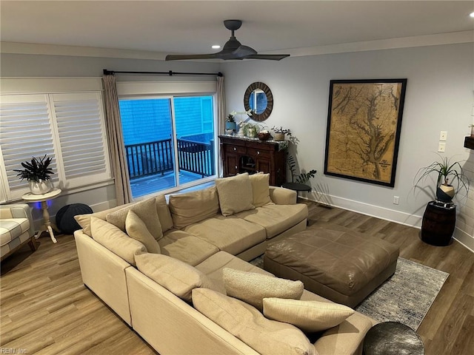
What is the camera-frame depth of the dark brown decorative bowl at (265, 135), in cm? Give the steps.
Edge pixels: (257, 135), (271, 135)
True span across the view ≈ 23.5 cm
Apparent span = 271 - 257 = 14 px
Focal length ≈ 320 px
Distance from the camera = focal length · true span / apparent span = 320 · 23.5 / 14 = 537.1 cm
